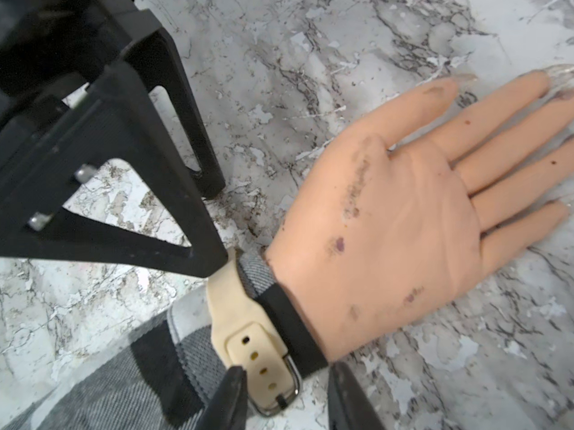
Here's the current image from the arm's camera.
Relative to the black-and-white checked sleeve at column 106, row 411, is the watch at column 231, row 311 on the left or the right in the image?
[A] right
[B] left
[A] right
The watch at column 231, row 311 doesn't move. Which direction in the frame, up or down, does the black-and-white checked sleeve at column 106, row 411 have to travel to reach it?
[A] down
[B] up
[B] up
